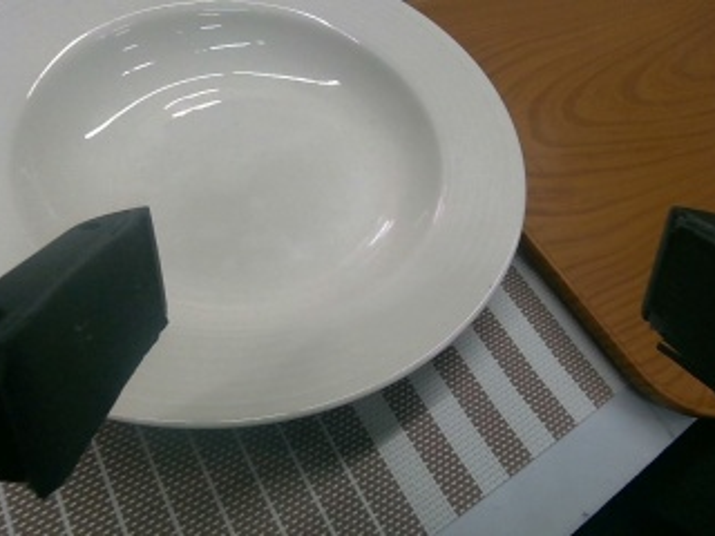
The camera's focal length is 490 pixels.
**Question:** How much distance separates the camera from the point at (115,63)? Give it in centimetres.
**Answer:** Approximately 20.1 cm.

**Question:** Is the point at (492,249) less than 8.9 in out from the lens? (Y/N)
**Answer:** Y.

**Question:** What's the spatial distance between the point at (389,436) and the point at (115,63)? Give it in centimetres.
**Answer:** Approximately 18.3 cm.

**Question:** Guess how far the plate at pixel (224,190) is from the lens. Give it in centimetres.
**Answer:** Approximately 19.3 cm.

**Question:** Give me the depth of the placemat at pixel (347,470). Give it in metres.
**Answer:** Approximately 0.155 m.

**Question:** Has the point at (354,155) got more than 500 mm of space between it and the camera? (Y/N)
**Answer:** N.

